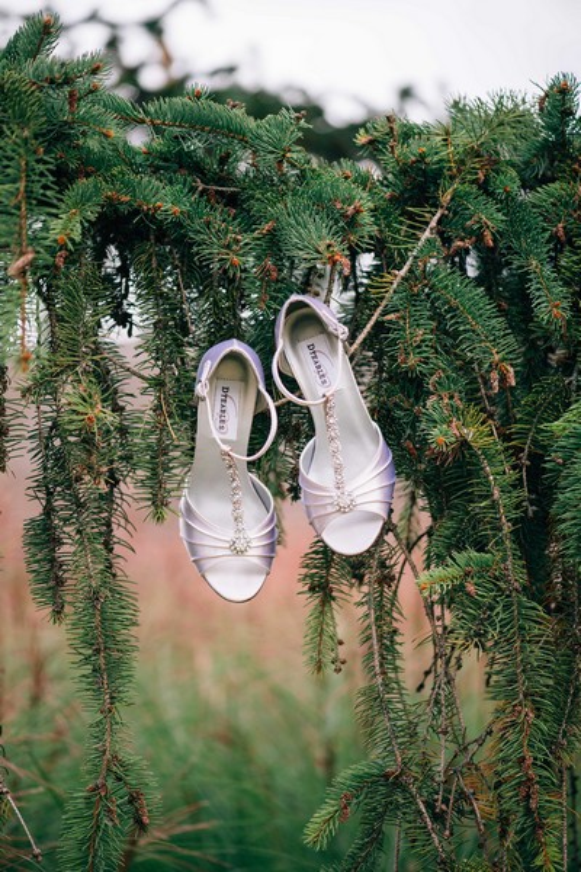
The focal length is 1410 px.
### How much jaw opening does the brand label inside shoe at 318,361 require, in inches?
1.0

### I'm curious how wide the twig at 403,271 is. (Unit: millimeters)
6

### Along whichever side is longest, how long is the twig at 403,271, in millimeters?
175

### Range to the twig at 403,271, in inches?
47.7

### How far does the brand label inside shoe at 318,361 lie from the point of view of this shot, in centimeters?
128.6

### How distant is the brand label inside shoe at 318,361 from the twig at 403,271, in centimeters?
12.6

